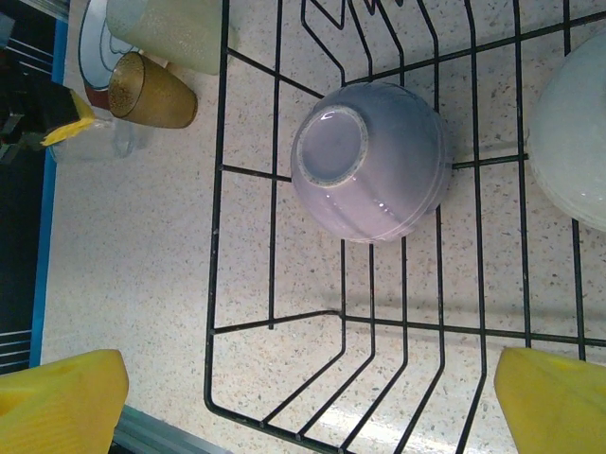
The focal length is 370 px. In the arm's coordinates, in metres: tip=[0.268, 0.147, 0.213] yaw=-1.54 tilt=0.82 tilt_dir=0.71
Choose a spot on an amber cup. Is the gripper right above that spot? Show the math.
Amber cup: pixel (148, 96)
Going straight down, the gripper lands at: (471, 312)
Error right in the picture ≈ -0.284 m
Error up in the picture ≈ 0.219 m
Picture right, in the arm's axes = (cos(yaw), sin(yaw)) = (cos(-1.54), sin(-1.54)) = (0.031, -1.000)
Picture up, in the arm's axes = (-sin(yaw), cos(yaw)) = (1.000, 0.031)
Move = error right × picture right + error up × picture up = -0.284 × (0.031, -1.000) + 0.219 × (1.000, 0.031) = (0.210, 0.291) m
Goal = tip + move = (0.268, 0.147) + (0.210, 0.291) = (0.478, 0.438) m
Length of the move = √(0.210² + 0.291²) = 0.359 m
Lined up (within 0.02 m)? 0.359 ≥ 0.02, so no
